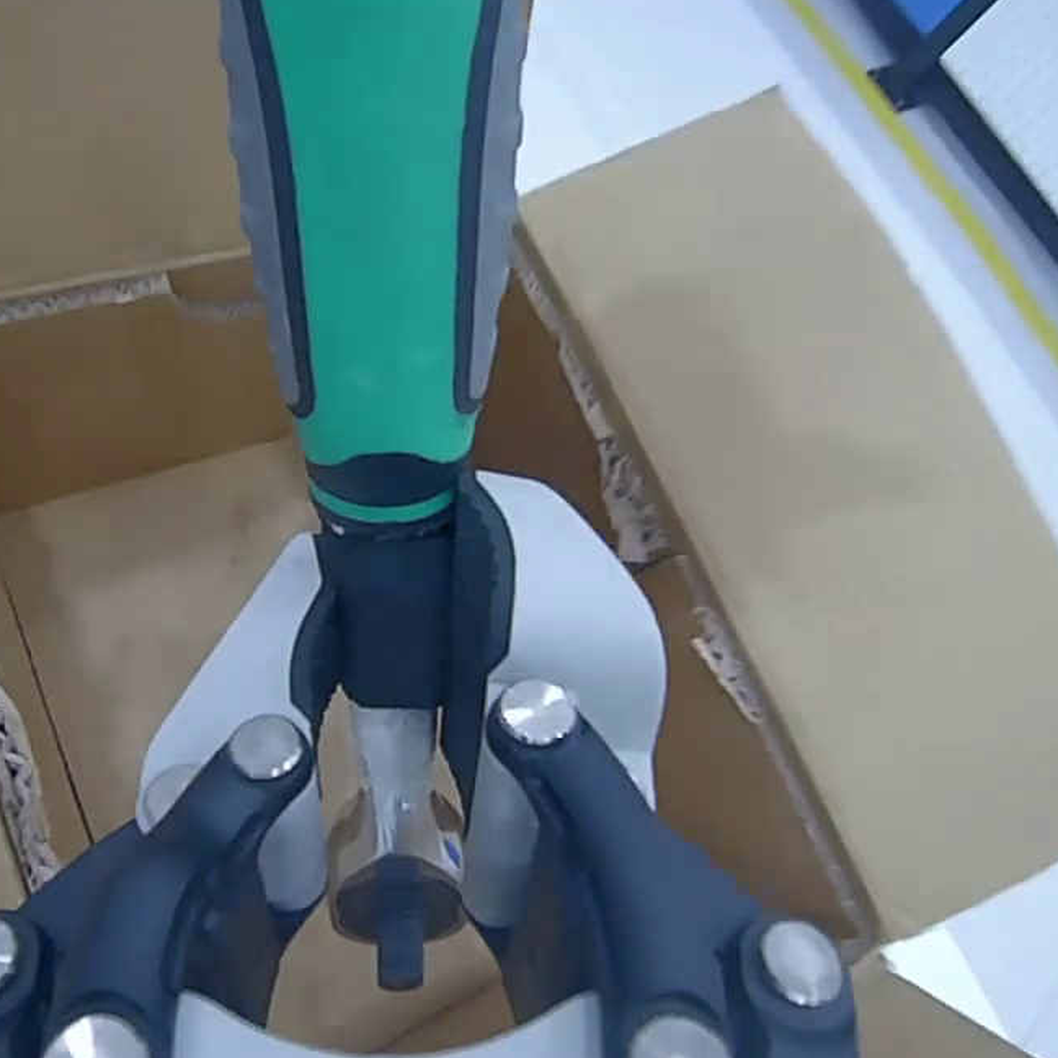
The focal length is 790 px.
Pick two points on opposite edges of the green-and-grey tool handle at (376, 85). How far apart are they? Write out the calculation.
Physical size: about 2.8 cm
Edge pixels: (231, 85), (518, 85)
Apparent size = 518 - 231 = 287 px
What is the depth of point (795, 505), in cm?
28.4
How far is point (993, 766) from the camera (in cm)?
26.8
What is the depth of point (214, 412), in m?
0.368
